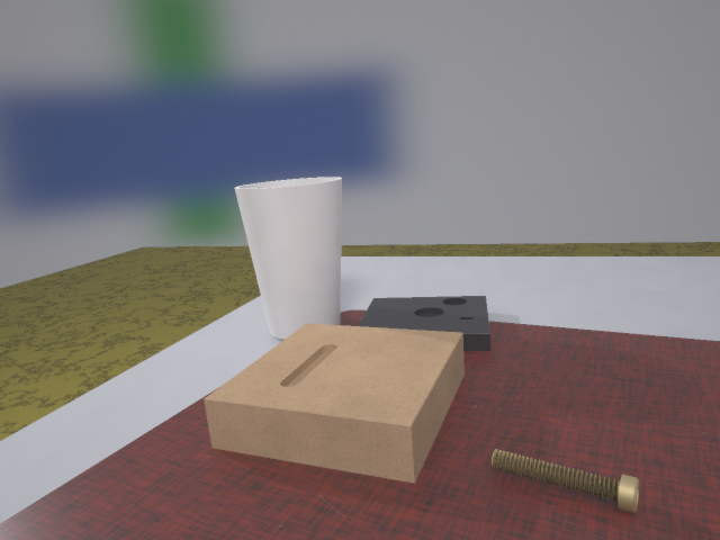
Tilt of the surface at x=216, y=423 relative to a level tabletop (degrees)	90 deg
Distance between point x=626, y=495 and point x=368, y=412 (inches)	4 inches
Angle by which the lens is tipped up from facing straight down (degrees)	76 deg
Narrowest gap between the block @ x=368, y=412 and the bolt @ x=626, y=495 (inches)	1 inch
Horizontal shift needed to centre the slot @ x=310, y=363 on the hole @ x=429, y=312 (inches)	5 inches
